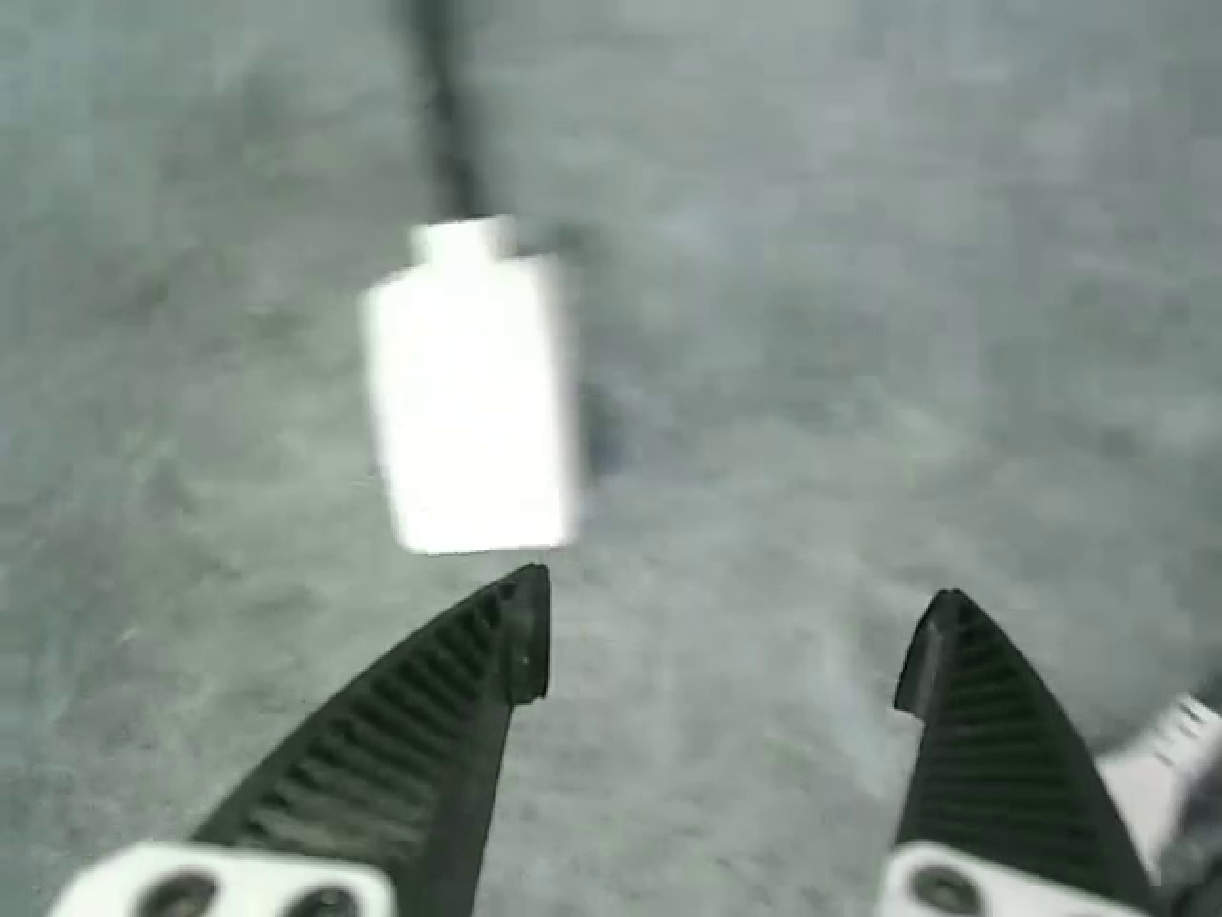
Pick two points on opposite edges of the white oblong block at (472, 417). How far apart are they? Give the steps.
Real span ≈ 5.6 cm
Edge pixels: (460, 221), (481, 551)
Apparent span = √((481 - 460)² + (551 - 221)²) = 331 px
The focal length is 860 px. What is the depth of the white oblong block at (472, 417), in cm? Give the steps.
Depth = focal length × real span / apparent span = 860 × 5.6 / 331 = 14.5 cm
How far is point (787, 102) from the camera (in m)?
0.141
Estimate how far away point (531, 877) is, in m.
0.206
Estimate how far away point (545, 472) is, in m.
0.146
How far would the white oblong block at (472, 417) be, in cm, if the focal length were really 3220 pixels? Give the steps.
Depth = focal length × real span / apparent span = 3220 × 5.6 / 331 = 54.5 cm
